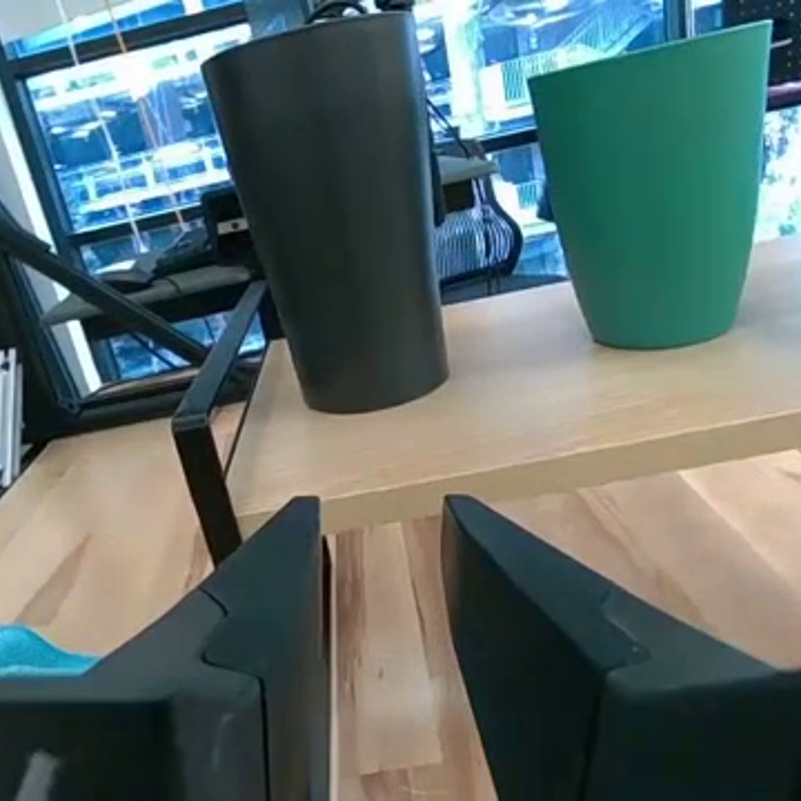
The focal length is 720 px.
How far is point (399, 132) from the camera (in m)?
0.238
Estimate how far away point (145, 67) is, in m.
3.465
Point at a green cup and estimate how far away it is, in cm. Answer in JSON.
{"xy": [650, 112], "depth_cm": 22.7}
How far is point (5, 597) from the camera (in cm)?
49.8
